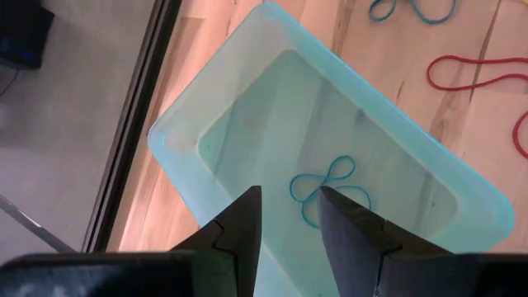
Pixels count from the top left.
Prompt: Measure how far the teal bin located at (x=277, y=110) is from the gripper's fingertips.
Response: Around 0.194m.

